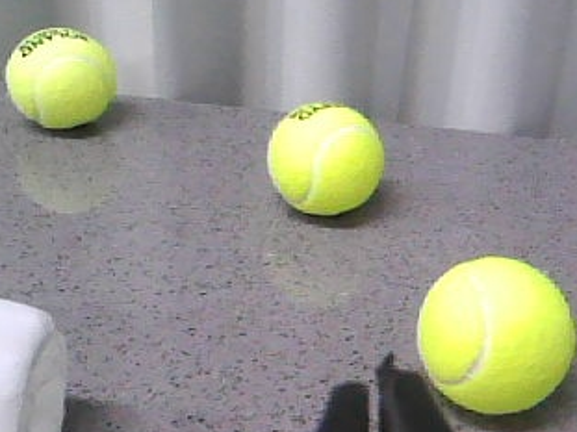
1. Quick one: is the ball at (494, 319) under 4.5 centimetres wide? Yes or no?
No.
